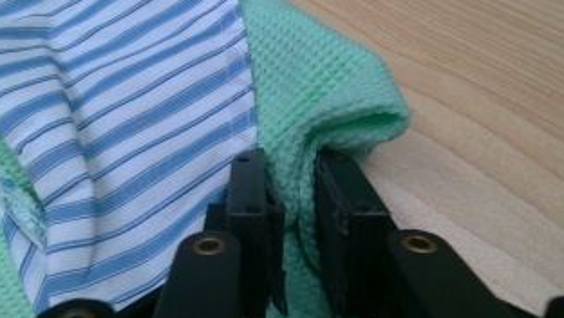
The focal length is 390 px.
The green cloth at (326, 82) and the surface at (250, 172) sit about 29 mm from each other.
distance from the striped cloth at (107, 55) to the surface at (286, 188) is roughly 65 mm
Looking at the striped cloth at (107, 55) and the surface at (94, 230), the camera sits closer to the surface at (94, 230).
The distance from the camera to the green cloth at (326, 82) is 95 mm.
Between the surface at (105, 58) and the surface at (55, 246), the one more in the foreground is the surface at (55, 246).
